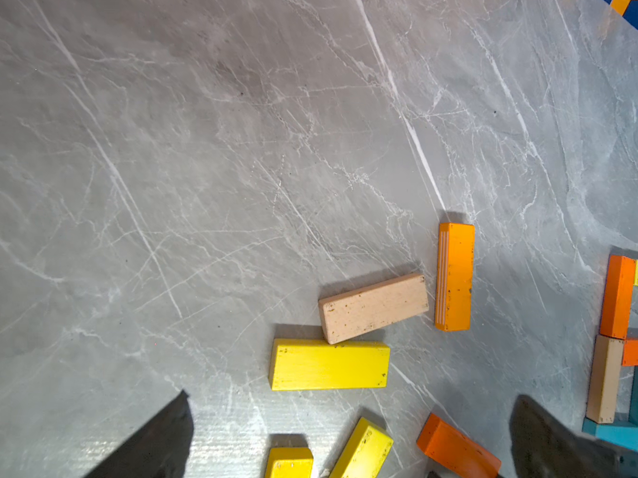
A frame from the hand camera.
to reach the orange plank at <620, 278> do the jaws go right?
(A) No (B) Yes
(B)

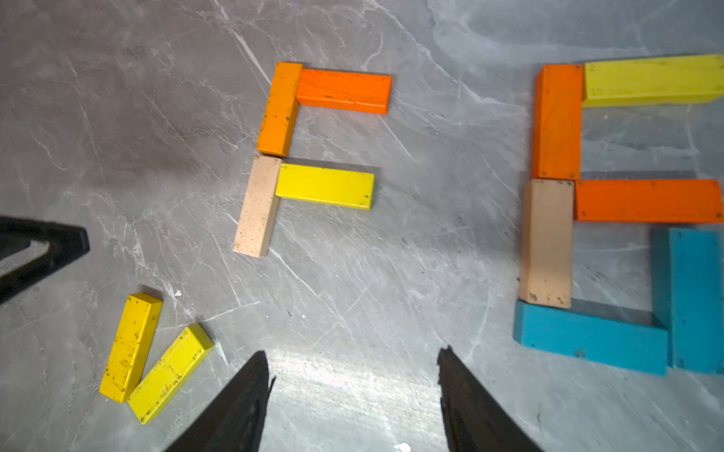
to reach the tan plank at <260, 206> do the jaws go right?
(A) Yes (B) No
(B)

